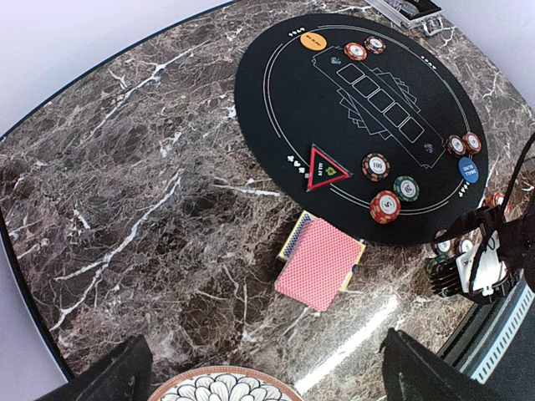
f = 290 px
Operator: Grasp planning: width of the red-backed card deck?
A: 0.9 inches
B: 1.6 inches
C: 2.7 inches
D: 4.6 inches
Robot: C
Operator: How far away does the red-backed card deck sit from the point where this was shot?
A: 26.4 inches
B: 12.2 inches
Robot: B
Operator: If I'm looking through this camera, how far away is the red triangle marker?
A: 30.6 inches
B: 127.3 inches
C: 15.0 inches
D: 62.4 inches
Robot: C
